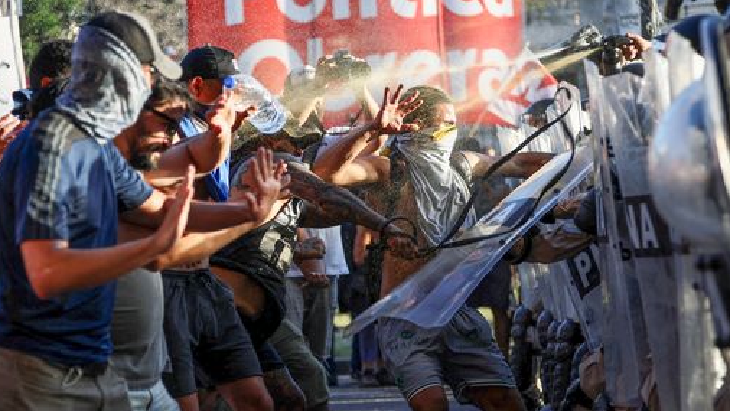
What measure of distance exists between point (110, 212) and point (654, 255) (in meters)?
1.94

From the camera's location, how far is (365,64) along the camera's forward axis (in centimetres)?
972

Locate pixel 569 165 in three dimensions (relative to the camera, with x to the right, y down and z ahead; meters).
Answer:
(0.83, -0.16, 8.47)

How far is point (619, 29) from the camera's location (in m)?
24.3

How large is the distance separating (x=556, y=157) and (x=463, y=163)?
0.51m

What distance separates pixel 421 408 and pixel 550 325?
1.95 meters

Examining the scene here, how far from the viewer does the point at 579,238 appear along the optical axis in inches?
335

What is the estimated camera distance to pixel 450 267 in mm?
8615

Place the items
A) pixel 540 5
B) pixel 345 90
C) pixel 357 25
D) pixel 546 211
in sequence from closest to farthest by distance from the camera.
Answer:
pixel 546 211 → pixel 345 90 → pixel 357 25 → pixel 540 5

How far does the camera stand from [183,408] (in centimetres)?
765

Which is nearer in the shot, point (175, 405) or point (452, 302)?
point (175, 405)

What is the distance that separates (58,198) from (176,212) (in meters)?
0.31

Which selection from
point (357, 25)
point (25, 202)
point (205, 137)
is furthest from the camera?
point (357, 25)

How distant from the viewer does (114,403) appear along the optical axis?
5508mm

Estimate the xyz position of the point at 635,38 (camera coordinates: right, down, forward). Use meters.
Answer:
(1.16, -0.72, 8.87)

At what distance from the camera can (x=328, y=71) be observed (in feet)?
31.7

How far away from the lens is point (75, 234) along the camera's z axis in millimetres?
5310

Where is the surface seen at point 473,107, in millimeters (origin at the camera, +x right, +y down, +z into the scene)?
(743, -669, 14149)

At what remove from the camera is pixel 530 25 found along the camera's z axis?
44.1m

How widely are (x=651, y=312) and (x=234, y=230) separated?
1.57 metres

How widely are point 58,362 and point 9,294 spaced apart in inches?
8.4

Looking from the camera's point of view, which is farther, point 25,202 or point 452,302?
point 452,302
